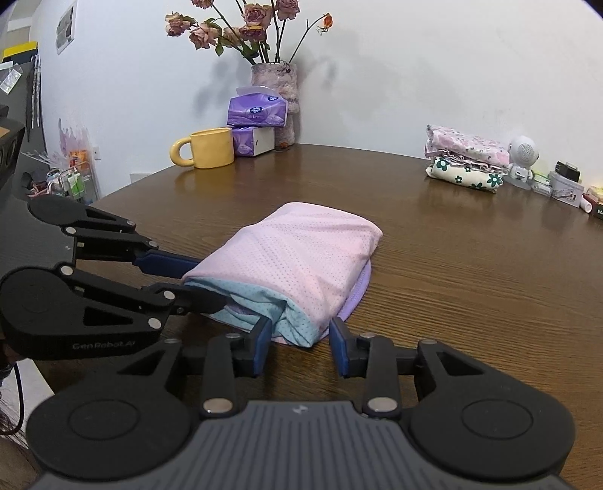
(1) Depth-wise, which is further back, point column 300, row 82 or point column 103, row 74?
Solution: point column 103, row 74
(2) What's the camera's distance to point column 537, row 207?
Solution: 0.419 metres
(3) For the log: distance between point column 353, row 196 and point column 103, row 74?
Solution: 1.545 metres
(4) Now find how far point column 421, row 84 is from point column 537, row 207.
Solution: 0.428 metres
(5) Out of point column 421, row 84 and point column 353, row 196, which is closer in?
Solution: point column 353, row 196
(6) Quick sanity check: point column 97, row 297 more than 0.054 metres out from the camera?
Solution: yep
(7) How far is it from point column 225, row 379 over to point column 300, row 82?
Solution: 0.855 metres
